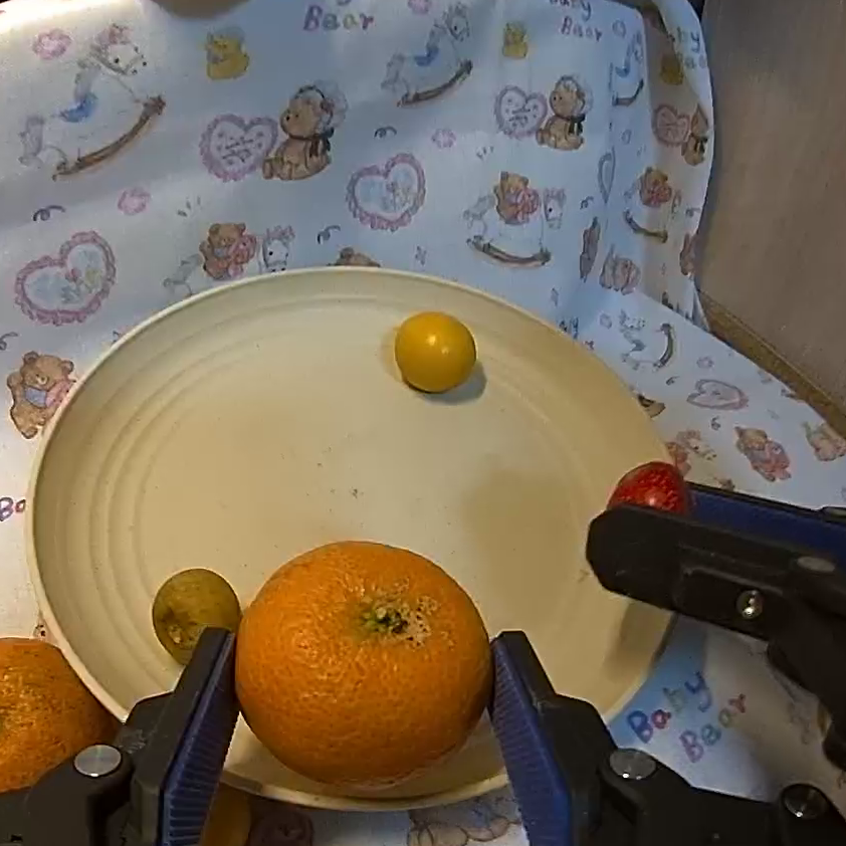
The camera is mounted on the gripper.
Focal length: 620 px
With y measured upward from the image's bottom edge, is the y of the orange mandarin located at (362, 661) less than the y of the small yellow round fruit located at (435, 352)? Answer in JSON. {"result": "yes"}
If the items were listed from top to bottom as they appear in the image, would the small yellow round fruit located at (435, 352) come before the orange mandarin located at (362, 661)? Answer in JSON. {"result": "yes"}
